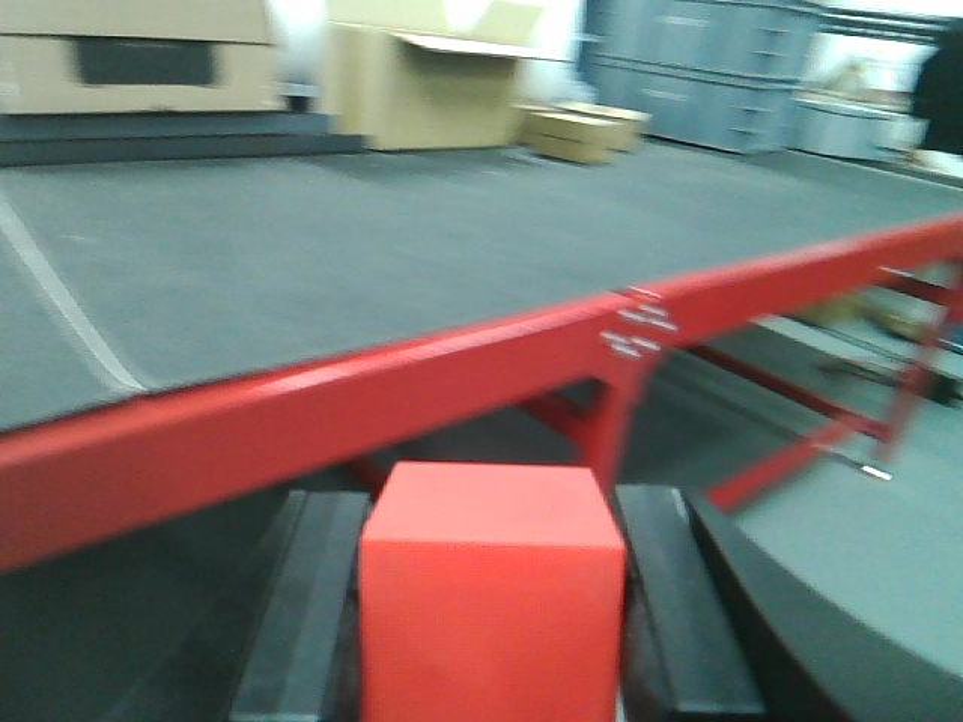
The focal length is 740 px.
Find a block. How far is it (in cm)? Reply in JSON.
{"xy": [494, 594], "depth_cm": 9.5}
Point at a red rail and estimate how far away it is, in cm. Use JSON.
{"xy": [301, 414], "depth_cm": 68.9}
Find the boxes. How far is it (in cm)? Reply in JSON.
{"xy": [435, 91], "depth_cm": 163.9}
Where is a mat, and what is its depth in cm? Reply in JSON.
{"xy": [376, 239], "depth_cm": 107.4}
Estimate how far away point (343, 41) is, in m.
1.570
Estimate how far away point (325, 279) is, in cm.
91.4
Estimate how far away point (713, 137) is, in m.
2.146
